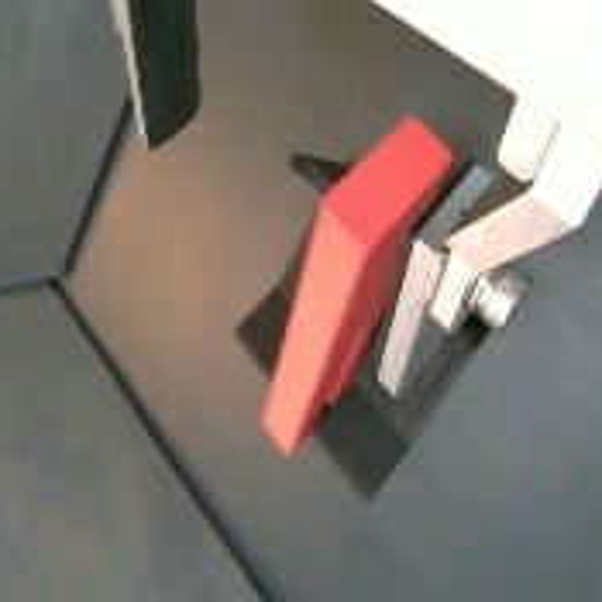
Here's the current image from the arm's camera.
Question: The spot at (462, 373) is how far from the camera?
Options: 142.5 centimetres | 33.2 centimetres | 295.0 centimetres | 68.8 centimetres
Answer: 33.2 centimetres

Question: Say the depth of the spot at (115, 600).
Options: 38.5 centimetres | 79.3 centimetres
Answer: 38.5 centimetres

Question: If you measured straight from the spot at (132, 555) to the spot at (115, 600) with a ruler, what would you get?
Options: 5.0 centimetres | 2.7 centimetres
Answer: 2.7 centimetres

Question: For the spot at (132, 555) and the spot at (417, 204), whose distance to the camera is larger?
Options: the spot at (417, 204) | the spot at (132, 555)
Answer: the spot at (132, 555)

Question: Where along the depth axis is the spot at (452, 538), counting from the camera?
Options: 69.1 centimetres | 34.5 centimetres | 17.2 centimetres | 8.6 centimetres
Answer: 34.5 centimetres

